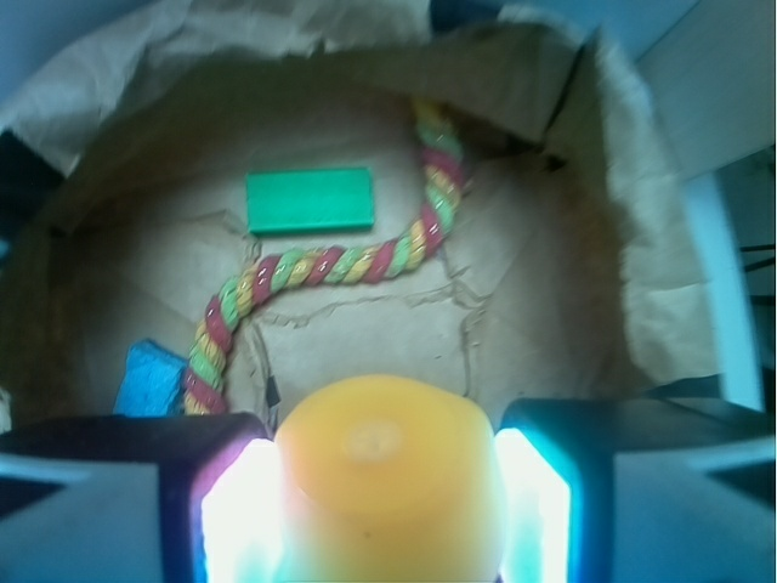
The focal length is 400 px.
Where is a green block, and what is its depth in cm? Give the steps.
Pixel: (298, 201)
Opposite edges: (248, 204), (371, 197)
Size in the image = √((371 - 248)² + (204 - 197)²) = 123 px
True size ≈ 6.1 cm
Distance from the camera = focal length × true size / size in the image = 400 × 6.1 / 123 = 19.8 cm
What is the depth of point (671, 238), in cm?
10.5
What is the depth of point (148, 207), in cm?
20.4
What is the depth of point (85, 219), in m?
0.20
